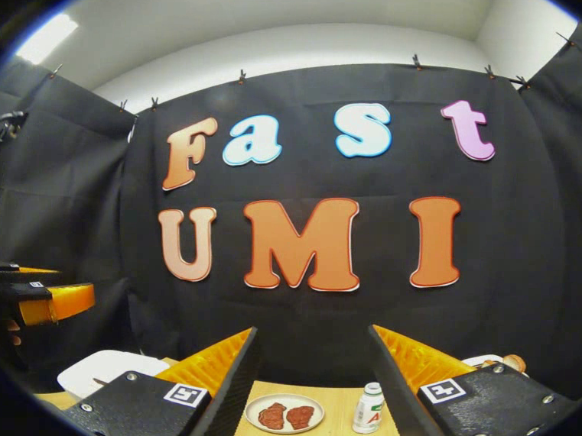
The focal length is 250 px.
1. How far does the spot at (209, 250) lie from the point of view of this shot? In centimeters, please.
About 86.1 cm
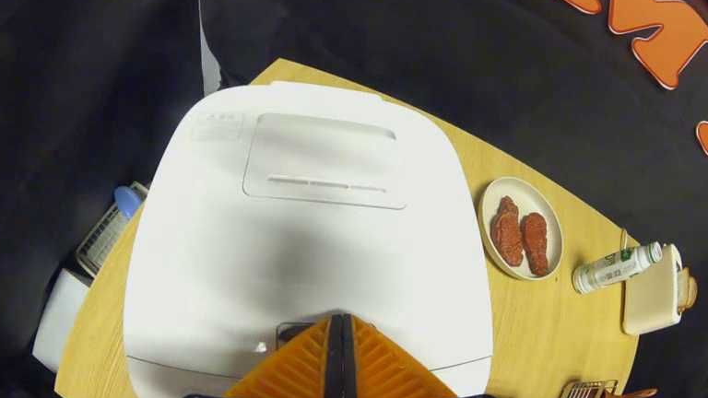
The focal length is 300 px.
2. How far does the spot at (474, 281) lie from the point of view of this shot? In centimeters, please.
About 18.6 cm
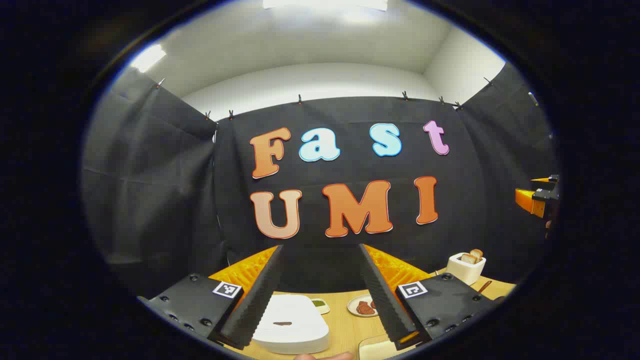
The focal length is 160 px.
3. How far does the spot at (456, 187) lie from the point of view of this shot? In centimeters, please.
About 75.7 cm
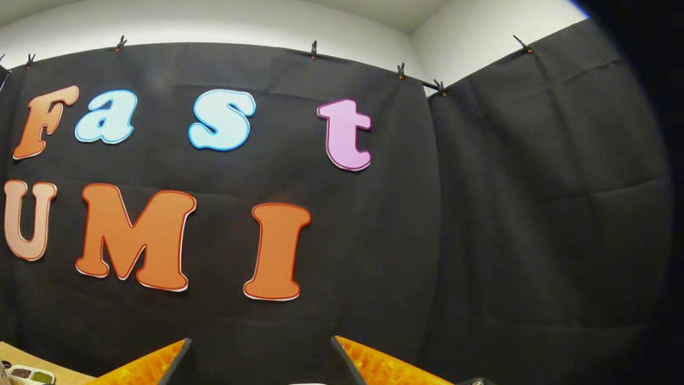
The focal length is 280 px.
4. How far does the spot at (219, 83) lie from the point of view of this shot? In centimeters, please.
About 80.7 cm
